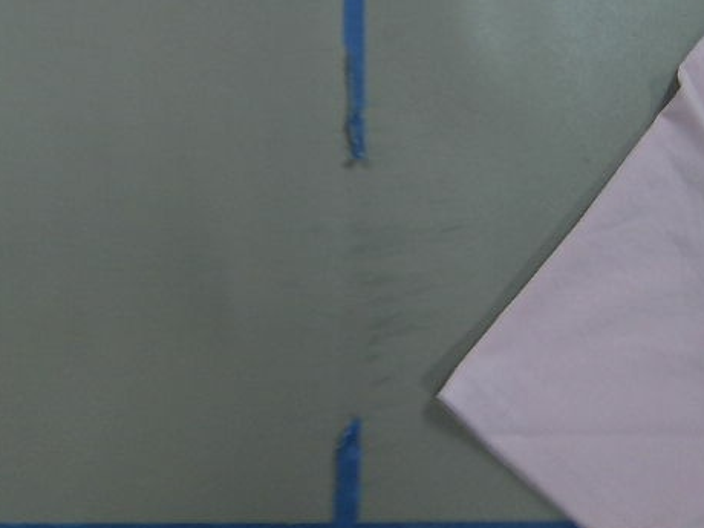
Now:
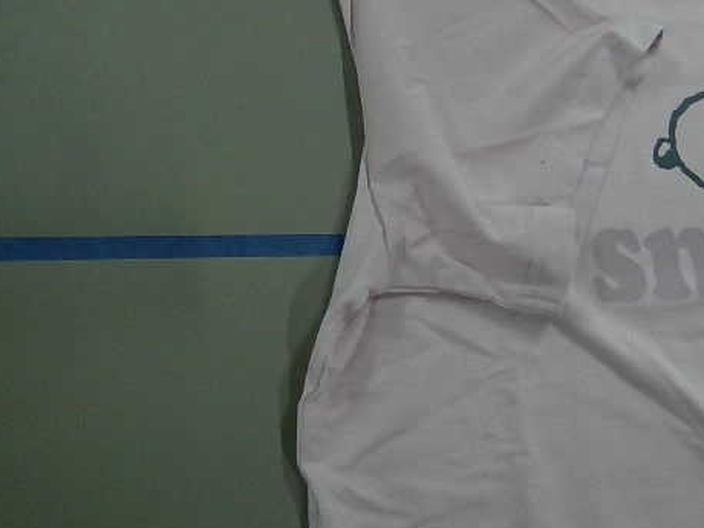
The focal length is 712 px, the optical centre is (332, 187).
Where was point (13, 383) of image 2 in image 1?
out of view
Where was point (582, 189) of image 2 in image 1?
out of view
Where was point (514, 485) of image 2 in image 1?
out of view
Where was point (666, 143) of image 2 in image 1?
out of view
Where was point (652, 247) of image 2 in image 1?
out of view
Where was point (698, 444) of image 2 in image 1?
out of view
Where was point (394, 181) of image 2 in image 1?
out of view
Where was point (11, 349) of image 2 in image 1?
out of view
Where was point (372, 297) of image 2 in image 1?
out of view
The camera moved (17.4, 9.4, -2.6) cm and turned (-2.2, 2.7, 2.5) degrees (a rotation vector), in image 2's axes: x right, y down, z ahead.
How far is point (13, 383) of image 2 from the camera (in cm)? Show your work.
Match in image 1: out of view, so can't triangulate
Depth: about 29.2 cm
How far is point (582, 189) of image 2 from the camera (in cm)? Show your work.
Match in image 1: out of view, so can't triangulate
Depth: about 34.3 cm
